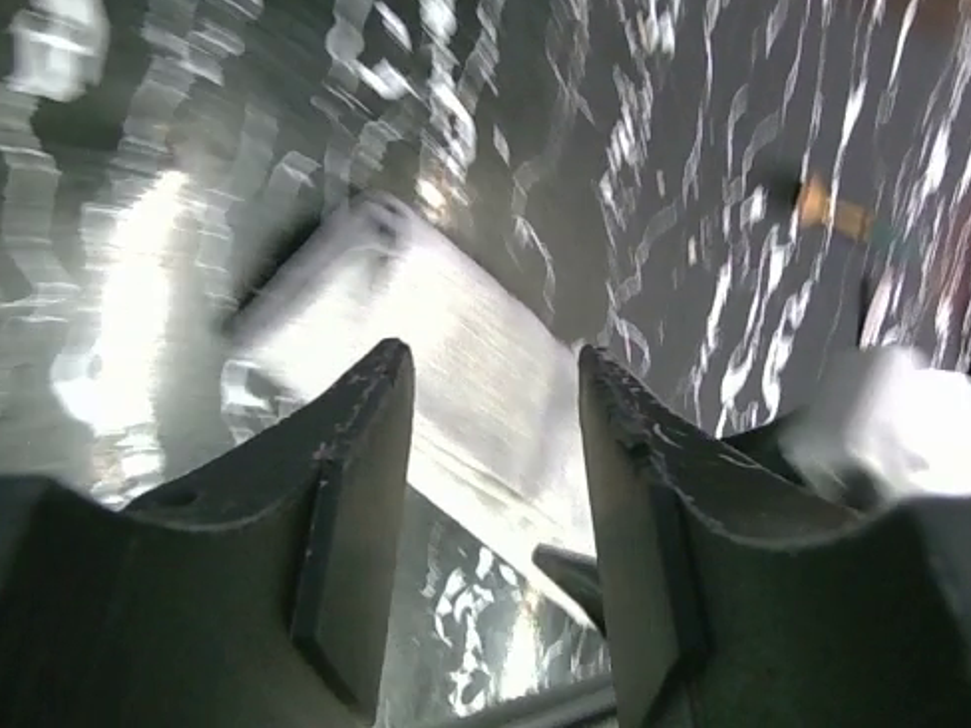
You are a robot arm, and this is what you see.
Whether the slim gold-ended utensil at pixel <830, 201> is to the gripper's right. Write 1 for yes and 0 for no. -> 1
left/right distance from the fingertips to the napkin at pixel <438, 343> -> left by 1.1 in
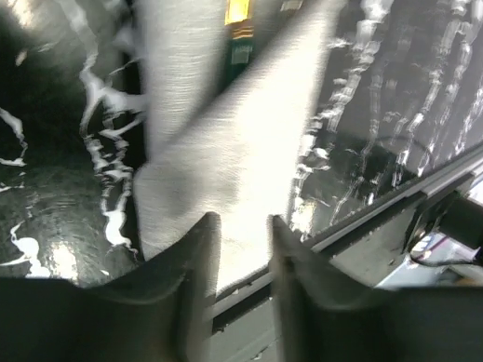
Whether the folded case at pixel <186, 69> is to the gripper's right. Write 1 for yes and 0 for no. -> 0
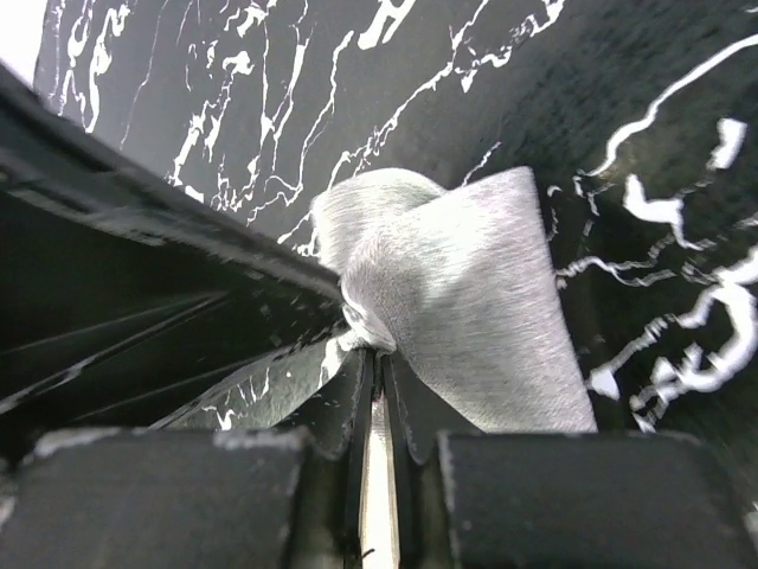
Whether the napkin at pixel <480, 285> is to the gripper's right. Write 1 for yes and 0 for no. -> 1
